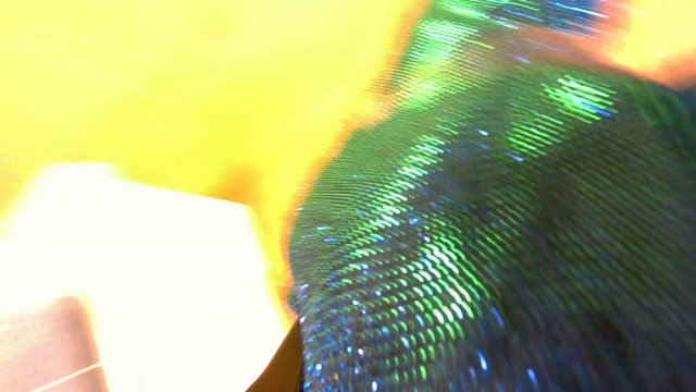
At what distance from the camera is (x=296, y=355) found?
0.212ft
